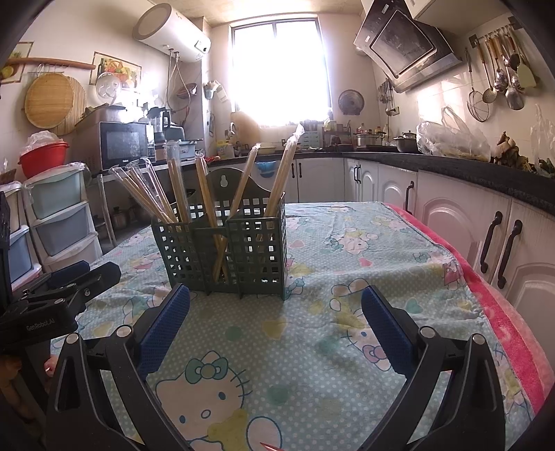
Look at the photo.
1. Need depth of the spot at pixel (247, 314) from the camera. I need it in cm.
23.5
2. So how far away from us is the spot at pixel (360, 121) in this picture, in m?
1.973
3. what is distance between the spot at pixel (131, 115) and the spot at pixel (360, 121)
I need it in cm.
221.3
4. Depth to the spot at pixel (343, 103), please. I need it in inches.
76.5
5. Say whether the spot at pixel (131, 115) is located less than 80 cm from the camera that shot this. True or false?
False
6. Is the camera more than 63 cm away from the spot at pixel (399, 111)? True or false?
True
